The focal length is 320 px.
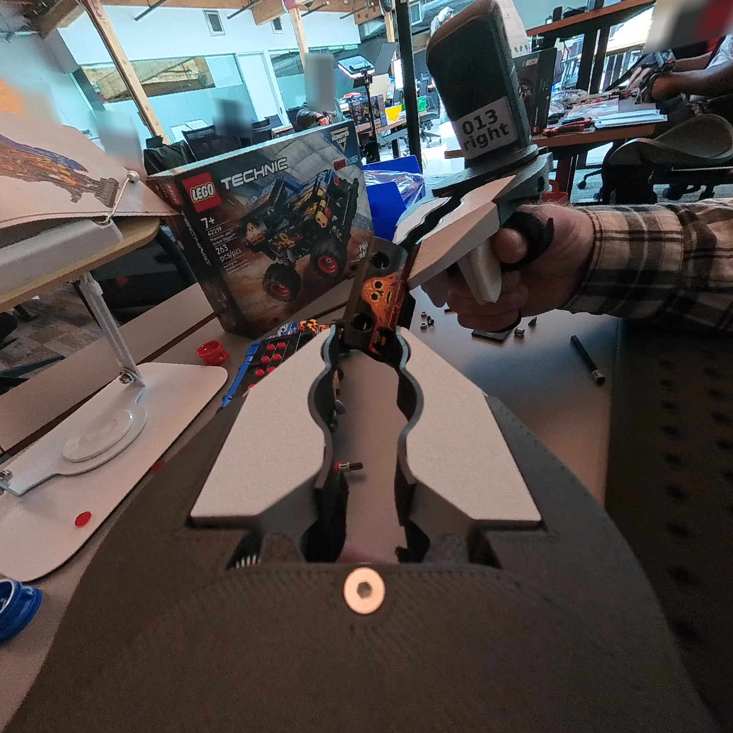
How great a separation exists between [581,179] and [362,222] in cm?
306.3

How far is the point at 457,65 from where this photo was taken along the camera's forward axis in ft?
0.661

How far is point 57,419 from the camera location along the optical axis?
0.374 m

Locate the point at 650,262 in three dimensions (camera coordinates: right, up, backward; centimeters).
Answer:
(20.4, 7.5, -23.4)

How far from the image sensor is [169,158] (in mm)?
3002

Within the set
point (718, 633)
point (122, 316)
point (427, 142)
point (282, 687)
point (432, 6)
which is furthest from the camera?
point (432, 6)

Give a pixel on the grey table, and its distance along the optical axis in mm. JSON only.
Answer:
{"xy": [503, 380], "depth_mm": 281}

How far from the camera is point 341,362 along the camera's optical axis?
0.346 m

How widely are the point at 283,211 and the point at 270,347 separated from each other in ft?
0.779

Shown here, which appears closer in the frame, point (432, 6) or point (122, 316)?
point (122, 316)

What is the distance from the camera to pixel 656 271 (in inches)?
9.25

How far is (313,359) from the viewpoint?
0.111 metres

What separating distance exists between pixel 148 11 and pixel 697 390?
25.615ft

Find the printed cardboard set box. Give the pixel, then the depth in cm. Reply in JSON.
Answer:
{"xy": [264, 229], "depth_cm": 38.4}

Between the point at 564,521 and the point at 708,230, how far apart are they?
29.0cm

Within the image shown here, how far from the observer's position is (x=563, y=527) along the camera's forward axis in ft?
0.203

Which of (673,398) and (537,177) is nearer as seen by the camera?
(537,177)

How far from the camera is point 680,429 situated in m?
0.195

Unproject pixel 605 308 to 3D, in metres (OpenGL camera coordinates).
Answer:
(0.192, 0.047, -0.262)
